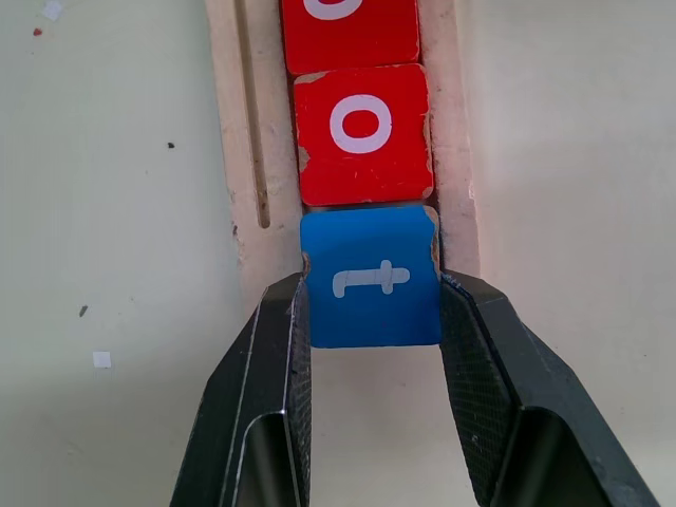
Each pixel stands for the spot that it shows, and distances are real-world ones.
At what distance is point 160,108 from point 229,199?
0.102ft

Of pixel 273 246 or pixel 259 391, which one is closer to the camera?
pixel 259 391

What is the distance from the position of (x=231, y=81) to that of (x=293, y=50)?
1.8 cm

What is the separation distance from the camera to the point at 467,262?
0.335ft

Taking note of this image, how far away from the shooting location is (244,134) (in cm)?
10.5

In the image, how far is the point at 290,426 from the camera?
0.06 metres

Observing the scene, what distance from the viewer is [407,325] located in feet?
0.31

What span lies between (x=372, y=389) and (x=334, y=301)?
0.02 metres

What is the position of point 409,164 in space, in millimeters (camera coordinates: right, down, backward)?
(18, -21, -97)

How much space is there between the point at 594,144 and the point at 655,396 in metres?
0.07

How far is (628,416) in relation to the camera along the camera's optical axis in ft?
0.34

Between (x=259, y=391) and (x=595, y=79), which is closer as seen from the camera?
(x=259, y=391)

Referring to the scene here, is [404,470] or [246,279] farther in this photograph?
[246,279]

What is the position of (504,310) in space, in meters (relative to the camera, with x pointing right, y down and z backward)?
(0.030, 0.010, -0.073)

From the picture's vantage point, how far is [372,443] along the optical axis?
8.8cm

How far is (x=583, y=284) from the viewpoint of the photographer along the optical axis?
0.10 metres

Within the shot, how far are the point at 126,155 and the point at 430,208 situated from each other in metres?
0.08

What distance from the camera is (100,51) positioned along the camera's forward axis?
4.40 inches

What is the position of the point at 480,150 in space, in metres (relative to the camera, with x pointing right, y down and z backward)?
(0.036, -0.025, -0.100)

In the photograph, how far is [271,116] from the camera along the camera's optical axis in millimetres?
103
